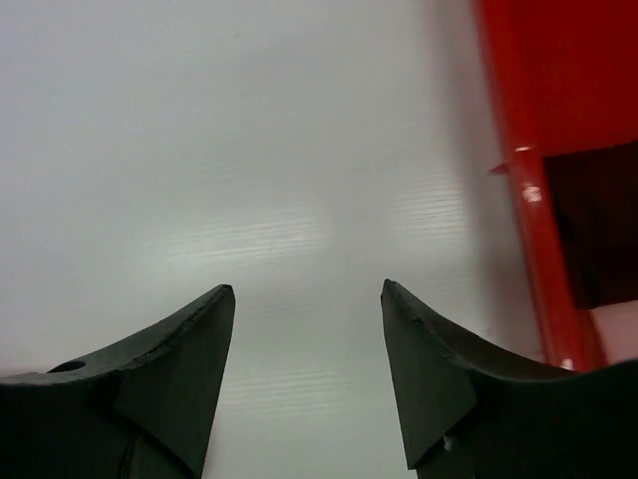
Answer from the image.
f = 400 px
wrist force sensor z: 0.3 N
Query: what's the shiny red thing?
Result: a red box or bin, partly in view
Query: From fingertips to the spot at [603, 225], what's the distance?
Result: 20.6 centimetres
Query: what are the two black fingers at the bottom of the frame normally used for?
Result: gripping and picking up objects
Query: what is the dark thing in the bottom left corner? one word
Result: gripper
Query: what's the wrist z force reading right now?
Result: 0.3 N
